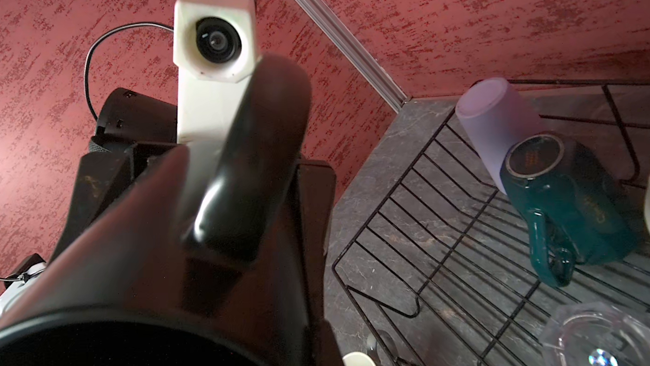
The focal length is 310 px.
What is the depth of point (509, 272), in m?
0.382
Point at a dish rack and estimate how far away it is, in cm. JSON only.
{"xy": [434, 273], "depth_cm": 44.3}
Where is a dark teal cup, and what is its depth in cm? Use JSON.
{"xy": [570, 201], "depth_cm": 26.7}
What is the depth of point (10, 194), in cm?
62.2
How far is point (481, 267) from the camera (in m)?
0.390
